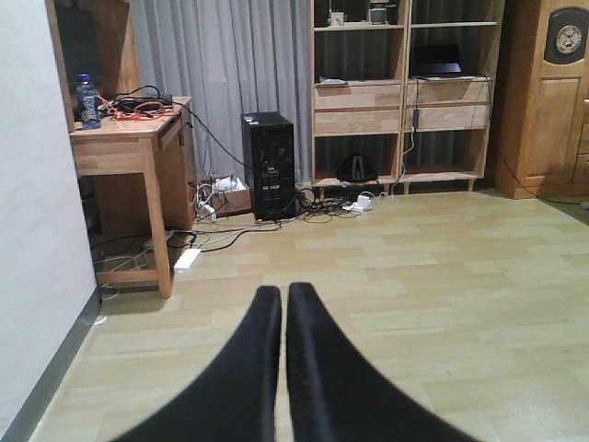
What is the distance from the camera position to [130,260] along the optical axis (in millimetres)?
2328

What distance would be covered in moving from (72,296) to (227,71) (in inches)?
80.13

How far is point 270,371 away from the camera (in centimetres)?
7.8

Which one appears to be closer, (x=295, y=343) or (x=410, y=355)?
(x=295, y=343)

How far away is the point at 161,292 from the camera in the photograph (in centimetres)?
196.5

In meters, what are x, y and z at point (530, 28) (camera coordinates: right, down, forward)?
(1.469, -1.029, 2.737)

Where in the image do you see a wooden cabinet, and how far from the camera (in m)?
(543,92), 2.813 m

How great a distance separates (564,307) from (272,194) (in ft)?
5.13

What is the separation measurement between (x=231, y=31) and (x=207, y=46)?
19.1 cm

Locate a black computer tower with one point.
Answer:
(268, 166)

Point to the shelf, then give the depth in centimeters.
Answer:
[359, 97], 290.5 centimeters

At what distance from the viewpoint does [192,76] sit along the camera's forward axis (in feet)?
10.48

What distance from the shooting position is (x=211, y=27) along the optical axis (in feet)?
10.18

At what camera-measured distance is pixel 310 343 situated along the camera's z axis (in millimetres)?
87

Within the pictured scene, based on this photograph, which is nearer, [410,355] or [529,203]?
[410,355]

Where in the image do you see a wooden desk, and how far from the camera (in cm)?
(130,138), 174.5 cm

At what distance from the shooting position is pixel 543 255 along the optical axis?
225.2 cm

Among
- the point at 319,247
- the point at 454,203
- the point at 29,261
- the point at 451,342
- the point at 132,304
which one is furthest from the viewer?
the point at 454,203

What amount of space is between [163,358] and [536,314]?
1.40 m

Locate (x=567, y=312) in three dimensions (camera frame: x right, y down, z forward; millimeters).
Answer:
(1097, 430, 1780)

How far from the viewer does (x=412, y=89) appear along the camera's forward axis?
9.557ft
